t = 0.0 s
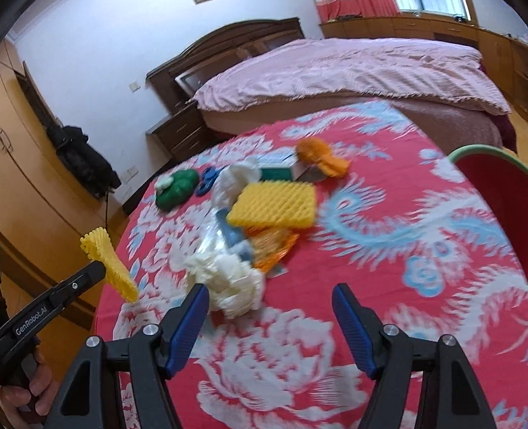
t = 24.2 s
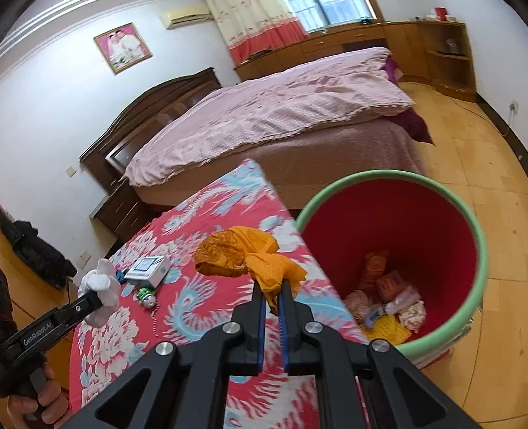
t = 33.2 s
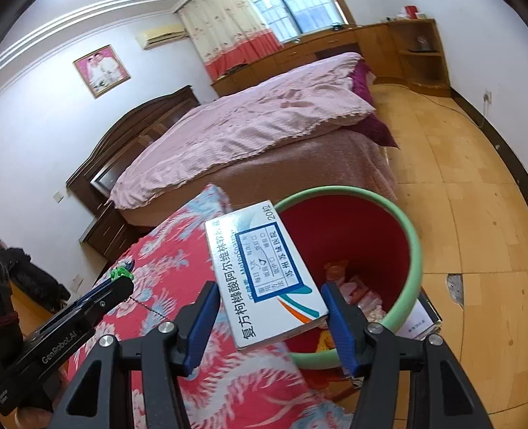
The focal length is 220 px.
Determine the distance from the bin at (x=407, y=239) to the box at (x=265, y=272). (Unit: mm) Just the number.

175

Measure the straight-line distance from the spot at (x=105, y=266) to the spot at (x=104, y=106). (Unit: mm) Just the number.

1715

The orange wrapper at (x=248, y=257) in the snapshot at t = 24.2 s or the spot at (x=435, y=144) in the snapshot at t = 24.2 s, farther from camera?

spot at (x=435, y=144) in the snapshot at t = 24.2 s

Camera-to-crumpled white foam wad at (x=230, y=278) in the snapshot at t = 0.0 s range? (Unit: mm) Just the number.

153

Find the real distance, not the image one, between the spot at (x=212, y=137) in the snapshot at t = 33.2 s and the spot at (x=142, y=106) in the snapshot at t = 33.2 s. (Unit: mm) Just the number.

1711

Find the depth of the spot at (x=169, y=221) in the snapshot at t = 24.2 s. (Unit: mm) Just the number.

416

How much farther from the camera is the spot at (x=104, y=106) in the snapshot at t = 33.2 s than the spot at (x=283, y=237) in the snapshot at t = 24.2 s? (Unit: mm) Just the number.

1470

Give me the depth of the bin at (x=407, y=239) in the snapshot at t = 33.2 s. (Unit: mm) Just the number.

197

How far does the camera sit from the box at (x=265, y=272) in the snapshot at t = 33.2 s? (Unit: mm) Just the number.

115

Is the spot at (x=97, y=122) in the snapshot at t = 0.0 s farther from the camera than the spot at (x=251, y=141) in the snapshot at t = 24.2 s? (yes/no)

yes

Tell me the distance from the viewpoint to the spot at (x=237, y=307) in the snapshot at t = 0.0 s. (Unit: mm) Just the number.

155

